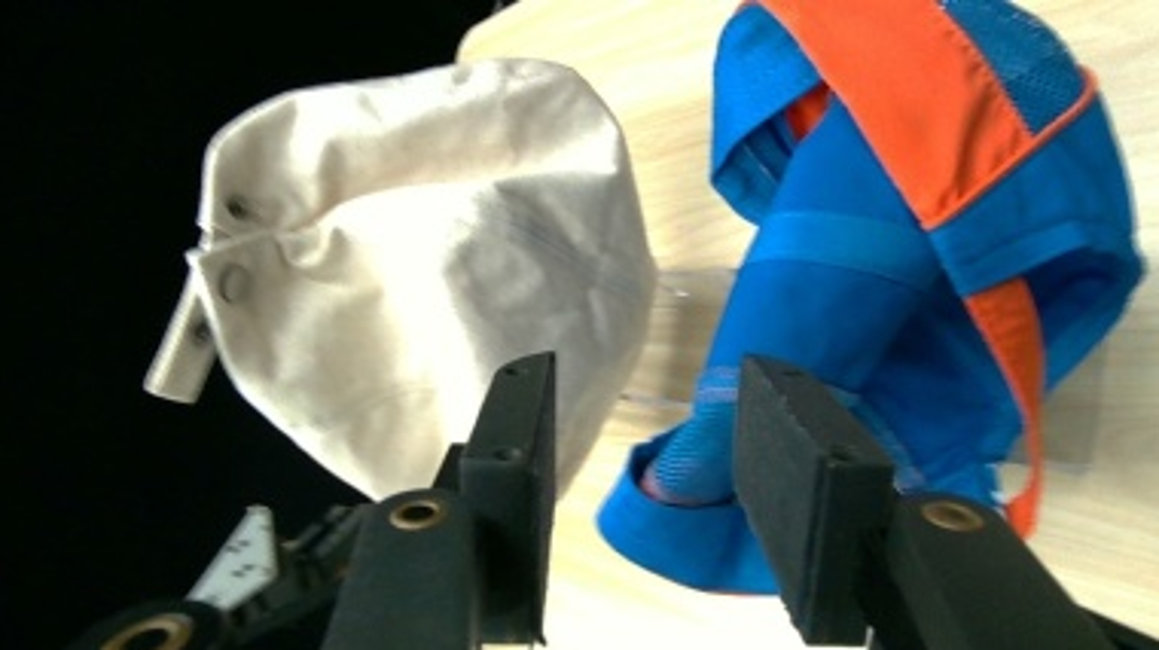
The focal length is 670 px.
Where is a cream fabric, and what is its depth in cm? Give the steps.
Location: (422, 251)
Edge pixels: (199, 209), (644, 329)
Size in pixels = √((644 − 199)² + (329 − 209)²) = 461 px
Real size ≈ 17.2 cm
Depth = focal length × real size ÷ size in pixels = 670 × 17.2 ÷ 461 = 25.0 cm
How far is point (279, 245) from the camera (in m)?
0.232
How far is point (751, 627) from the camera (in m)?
0.343
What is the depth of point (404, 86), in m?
0.240
